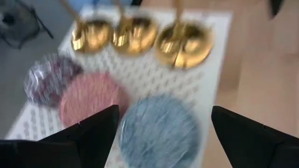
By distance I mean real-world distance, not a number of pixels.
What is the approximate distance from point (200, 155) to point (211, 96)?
5.7 centimetres

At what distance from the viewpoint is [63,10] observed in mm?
1923

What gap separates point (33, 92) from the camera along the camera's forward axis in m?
0.15

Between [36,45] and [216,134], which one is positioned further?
[36,45]

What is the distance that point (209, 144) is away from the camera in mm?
270

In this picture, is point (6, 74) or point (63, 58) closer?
point (63, 58)

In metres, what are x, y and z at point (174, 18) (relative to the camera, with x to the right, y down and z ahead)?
(0.031, -0.091, 0.202)

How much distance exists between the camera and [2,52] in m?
1.87

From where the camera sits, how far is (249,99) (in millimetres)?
283

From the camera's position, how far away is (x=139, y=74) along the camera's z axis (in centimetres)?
18.1

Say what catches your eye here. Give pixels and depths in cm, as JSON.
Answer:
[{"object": "purple disc", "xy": [49, 79], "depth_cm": 15.5}, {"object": "blue disc", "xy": [158, 128], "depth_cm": 11.1}, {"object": "pink disc", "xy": [91, 95], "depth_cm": 13.5}]

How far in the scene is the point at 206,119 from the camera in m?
0.14

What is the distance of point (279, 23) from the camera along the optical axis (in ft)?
1.06

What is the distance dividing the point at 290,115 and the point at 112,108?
1.020 feet

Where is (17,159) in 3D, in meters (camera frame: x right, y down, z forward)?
(-0.033, 0.018, 0.037)

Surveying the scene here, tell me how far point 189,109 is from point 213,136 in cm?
16.0

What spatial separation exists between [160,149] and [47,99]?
0.402 feet

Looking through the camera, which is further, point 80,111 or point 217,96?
point 217,96
